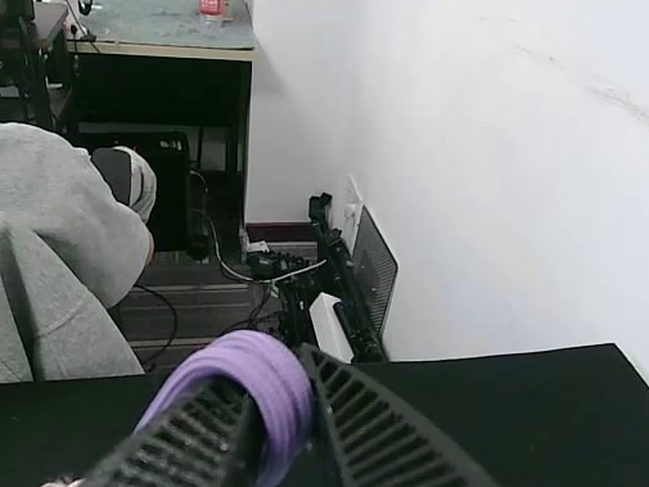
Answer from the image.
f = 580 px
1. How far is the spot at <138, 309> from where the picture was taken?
The camera is 67.8 inches from the spot at <138, 309>.
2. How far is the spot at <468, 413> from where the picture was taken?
The camera is 20.6 inches from the spot at <468, 413>.
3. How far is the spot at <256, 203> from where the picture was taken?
The camera is 77.1 inches from the spot at <256, 203>.
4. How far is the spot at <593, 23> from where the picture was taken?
The camera is 25.9 inches from the spot at <593, 23>.
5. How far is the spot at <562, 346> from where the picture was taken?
The camera is 28.4 inches from the spot at <562, 346>.
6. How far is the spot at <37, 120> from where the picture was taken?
The camera is 43.7 inches from the spot at <37, 120>.
